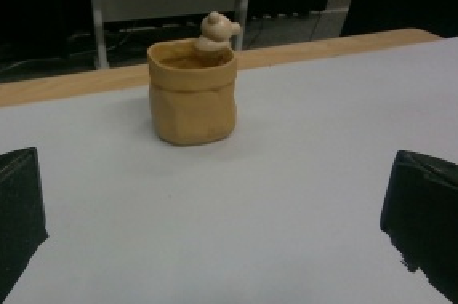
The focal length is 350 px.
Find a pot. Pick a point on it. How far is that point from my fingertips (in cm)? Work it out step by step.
Where the fingertips would meet: at (209, 172), depth ≈ 11.4 cm
Pot: at (192, 96), depth ≈ 29.1 cm
Forward = object depth - fingertip depth = 29.1 - 11.4 = 17.7 cm
Right of the fingertips ≈ 0.2 cm
Down from the fingertips ≈ -5.1 cm
Distance = √(forward² + right² + down²) = √(17.7² + 0.2² + (-5.1)²) = 18.4 cm
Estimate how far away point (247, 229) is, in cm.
25.6
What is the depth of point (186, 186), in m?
0.29
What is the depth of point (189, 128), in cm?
31.2
